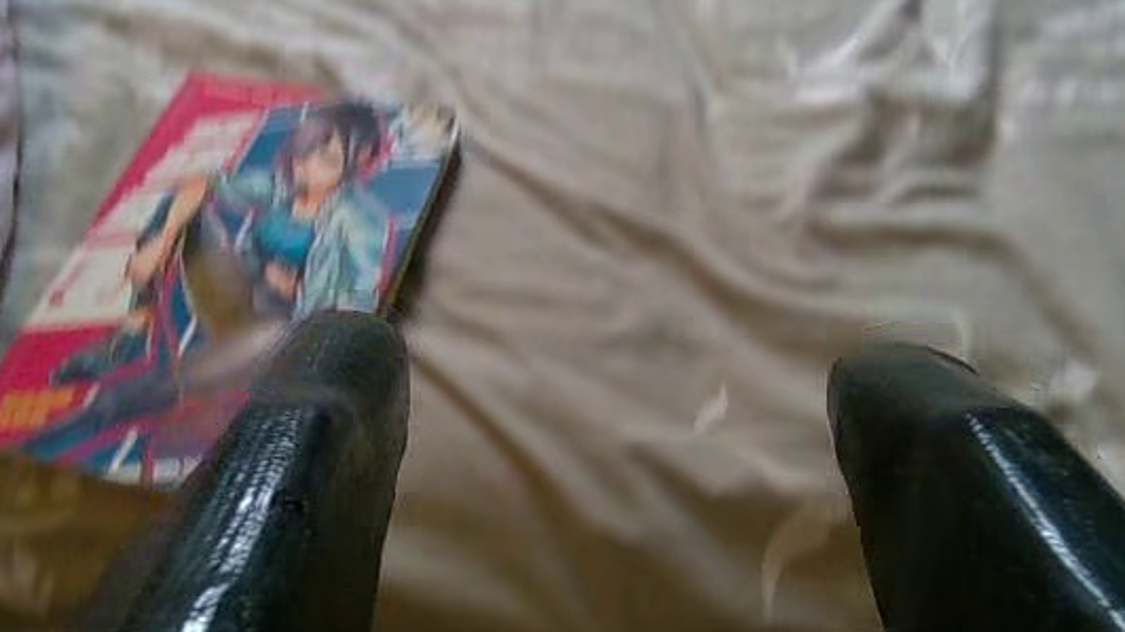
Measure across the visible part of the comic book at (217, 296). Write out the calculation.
Physical size ≈ 20.8 cm
Edge pixels: (100, 474), (350, 97)
Size in the image = √((350 - 100)² + (474 - 97)²) = 452 px
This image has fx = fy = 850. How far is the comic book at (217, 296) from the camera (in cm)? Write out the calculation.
Distance = focal length · physical size / size in the image = 850 · 20.8 / 452 = 39.1 cm
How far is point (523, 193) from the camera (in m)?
0.404
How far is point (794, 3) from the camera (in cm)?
48.0
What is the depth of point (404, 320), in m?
0.369
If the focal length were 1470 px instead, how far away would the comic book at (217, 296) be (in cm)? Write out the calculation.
Distance = focal length · physical size / size in the image = 1470 · 20.8 / 452 = 67.6 cm
